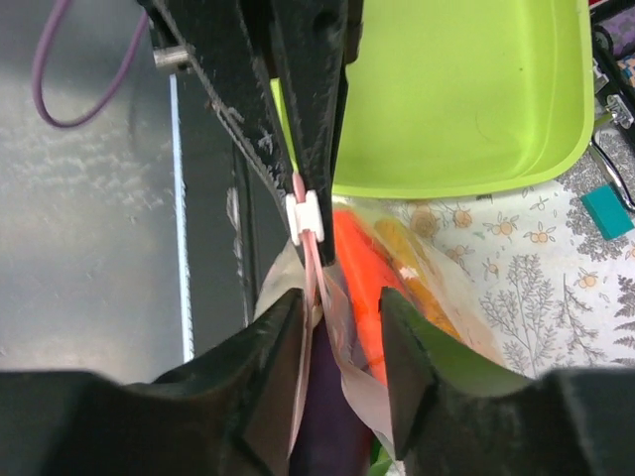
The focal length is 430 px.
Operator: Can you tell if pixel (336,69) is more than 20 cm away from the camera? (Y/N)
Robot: N
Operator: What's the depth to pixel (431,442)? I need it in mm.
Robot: Roughly 71 mm from the viewpoint.
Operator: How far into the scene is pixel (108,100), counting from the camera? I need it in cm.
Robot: Approximately 50.7 cm.
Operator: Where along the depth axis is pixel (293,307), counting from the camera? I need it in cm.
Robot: 12.6 cm, roughly.
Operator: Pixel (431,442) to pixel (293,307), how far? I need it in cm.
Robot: About 6.3 cm, straight-line.
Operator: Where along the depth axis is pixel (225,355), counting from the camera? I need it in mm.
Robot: The depth is 89 mm.
